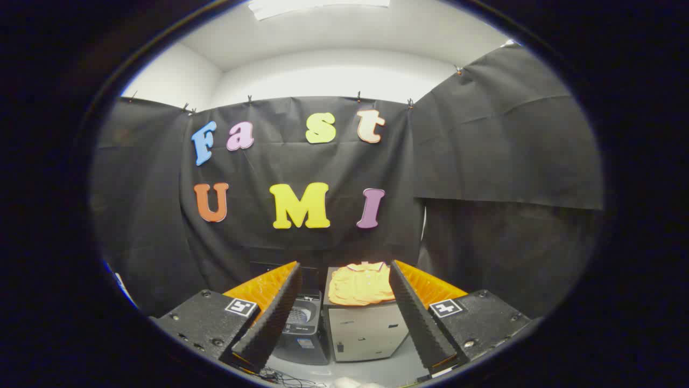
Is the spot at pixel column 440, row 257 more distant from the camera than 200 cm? no
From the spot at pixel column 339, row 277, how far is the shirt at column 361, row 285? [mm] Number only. 116
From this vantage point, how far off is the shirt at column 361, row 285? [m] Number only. 0.597
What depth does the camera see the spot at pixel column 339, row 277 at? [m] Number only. 0.673
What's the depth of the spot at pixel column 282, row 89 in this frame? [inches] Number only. 39.4
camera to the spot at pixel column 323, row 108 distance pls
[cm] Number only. 107.1
